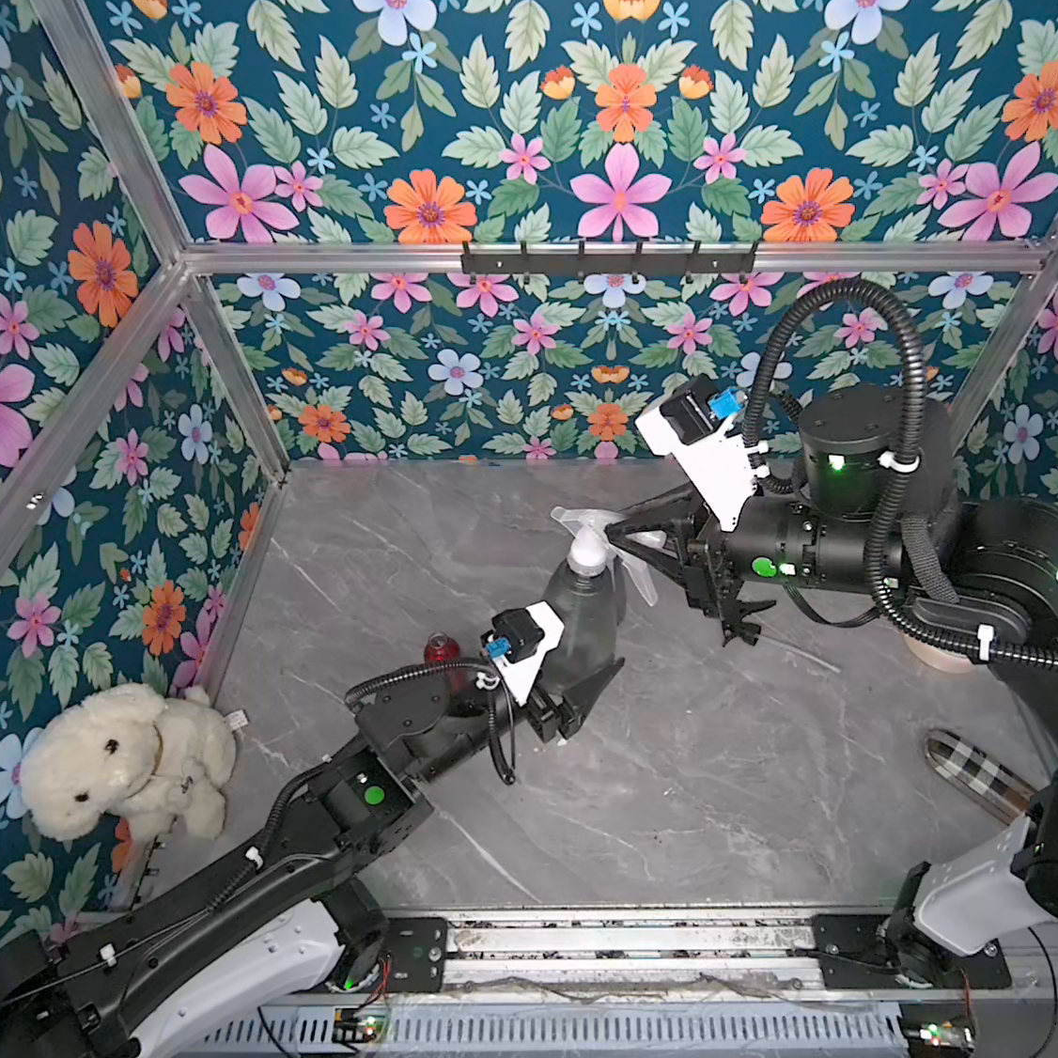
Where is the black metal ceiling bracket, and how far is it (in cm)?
(523, 262), 93.6 cm
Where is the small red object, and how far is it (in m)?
(440, 650), 0.871 m
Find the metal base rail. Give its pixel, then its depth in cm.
(766, 983), 73.8 cm
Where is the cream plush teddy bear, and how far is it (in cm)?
(134, 759), 73.5 cm
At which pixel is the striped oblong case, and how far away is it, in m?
(968, 770), 0.850 m
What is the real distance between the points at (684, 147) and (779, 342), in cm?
61.3
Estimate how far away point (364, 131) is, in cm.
83.4
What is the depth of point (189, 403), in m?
1.02
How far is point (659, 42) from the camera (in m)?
0.76
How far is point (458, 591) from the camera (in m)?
1.06
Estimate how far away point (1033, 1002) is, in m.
0.72
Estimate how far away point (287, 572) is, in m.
1.09
